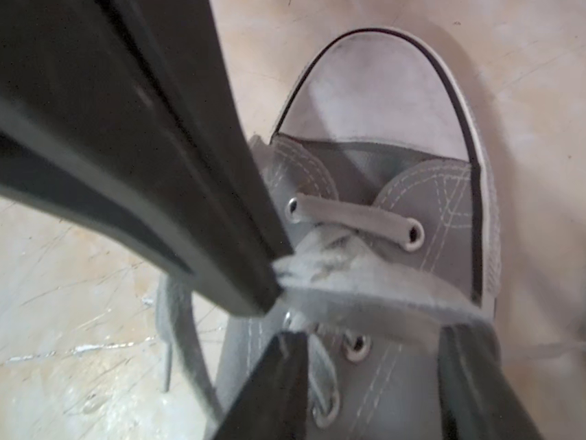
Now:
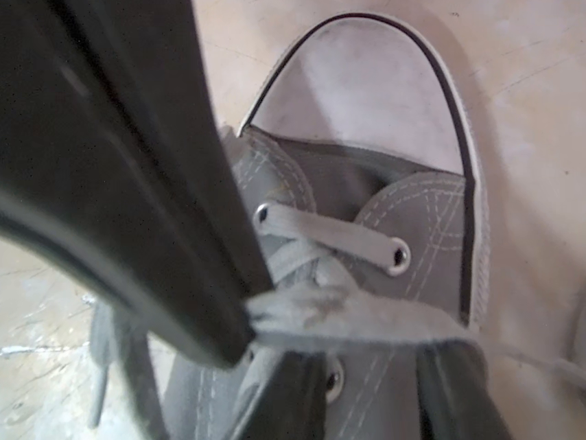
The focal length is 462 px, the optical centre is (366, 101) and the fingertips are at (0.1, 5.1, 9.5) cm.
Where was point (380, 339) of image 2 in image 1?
[380, 295]
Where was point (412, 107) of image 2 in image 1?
[418, 104]
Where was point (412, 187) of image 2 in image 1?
[422, 173]
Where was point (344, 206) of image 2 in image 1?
[363, 194]
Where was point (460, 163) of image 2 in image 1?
[465, 151]
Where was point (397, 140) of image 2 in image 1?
[406, 133]
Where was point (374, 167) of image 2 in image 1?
[387, 159]
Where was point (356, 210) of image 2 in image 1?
[373, 196]
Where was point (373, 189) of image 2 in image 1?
[387, 177]
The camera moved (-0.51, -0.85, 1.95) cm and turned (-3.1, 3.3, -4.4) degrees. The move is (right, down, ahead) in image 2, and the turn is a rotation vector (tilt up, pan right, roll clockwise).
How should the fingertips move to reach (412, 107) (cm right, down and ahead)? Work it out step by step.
Match in image 1: (418, 104)
Lens distortion: small
With the camera's turn undone = (418, 104) rotated by (3.1, -3.3, 4.4) degrees = (392, 82)
Disparity in y = 82 − 107 = -25 px
Pixels from centre = 82 − 101 = -19 px
Depth = (focal length × move down − pixels from centre × move ahead) ÷ disparity = (462 × (-0.85) − (-19) × 1.95) ÷ (-25) = (-392.7 − (-37.05)) ÷ (-25) = -355.65 ÷ (-25) = 14.2 cm
Right of the camera = (x − centre x) × depth ÷ focal length = (412 − 366) × 14.2 ÷ 462 = 1.4 cm
Down from the camera = (y − centre y) × depth ÷ focal length = (107 − 101) × 14.2 ÷ 462 = 0.2 cm
Offset = (right, down, depth) − fingertips = (1.4, 0.2, 14.2) − (0.1, 5.1, 9.5) = (1.3, -4.9, 4.7) cm
Between the fingers? no
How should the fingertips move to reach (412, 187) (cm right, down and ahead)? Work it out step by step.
Match in image 1: (422, 173)
Lens distortion: small
With the camera's turn undone = (422, 173) rotated by (3.1, -3.3, 4.4) degrees = (390, 150)
Disparity in y = 150 − 187 = -37 px
Pixels from centre = 150 − 101 = 49 px
Depth = (focal length × move down − pixels from centre × move ahead) ÷ disparity = (462 × (-0.85) − 49 × 1.95) ÷ (-37) = (-392.7 − 95.55) ÷ (-37) = -488.25 ÷ (-37) = 13.2 cm
Right of the camera ≈ 1.3 cm
Down from the camera ≈ 2.3 cm
Offset = (right, down, depth) − fingertips = (1.3, 2.3, 13.2) − (0.1, 5.1, 9.5) = (1.2, -2.8, 3.7) cm
Between the fingers? no
